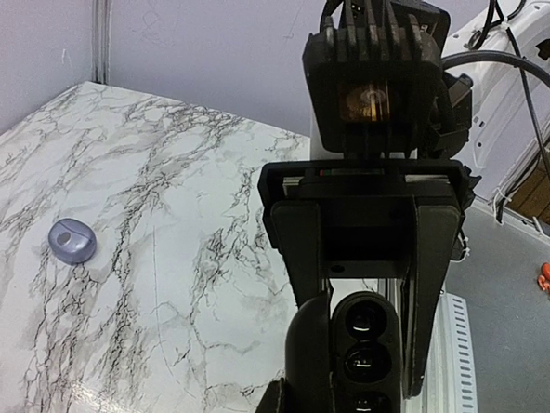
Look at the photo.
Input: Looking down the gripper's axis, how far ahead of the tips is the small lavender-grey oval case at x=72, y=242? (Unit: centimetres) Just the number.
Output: 18.5
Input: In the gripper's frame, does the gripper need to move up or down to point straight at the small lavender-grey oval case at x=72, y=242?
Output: down
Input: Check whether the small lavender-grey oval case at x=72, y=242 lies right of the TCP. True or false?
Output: false
